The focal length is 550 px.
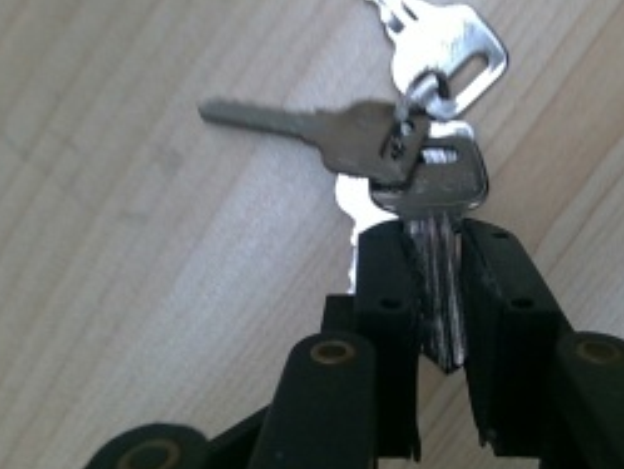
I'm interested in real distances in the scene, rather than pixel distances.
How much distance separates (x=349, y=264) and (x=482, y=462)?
58 millimetres

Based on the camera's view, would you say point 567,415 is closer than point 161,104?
Yes

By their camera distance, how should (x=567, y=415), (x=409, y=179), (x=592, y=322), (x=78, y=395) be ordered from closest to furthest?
(x=567, y=415), (x=409, y=179), (x=592, y=322), (x=78, y=395)

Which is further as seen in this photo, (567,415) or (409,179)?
(409,179)

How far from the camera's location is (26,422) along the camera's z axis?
0.14 metres

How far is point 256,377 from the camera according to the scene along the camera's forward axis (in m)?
0.13

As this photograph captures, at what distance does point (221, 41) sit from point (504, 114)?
6.7 cm

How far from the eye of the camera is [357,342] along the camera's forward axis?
74mm

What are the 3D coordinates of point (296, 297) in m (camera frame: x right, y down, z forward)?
(-0.003, 0.015, 0.131)

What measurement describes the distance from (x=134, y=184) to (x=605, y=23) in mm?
114

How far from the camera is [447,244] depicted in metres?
0.10

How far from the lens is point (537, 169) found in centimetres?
11.9

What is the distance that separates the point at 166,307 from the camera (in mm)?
136

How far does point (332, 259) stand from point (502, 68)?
2.30 inches

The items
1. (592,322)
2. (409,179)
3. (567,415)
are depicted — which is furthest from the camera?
(592,322)

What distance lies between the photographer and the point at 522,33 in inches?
4.61

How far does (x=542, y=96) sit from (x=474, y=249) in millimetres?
50

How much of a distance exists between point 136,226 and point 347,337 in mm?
78

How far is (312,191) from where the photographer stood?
128mm

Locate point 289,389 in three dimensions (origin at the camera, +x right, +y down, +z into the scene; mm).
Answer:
(-3, 19, 66)

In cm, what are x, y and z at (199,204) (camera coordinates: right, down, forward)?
(-2.6, -0.7, 13.3)

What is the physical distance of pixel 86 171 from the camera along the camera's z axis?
0.14 m
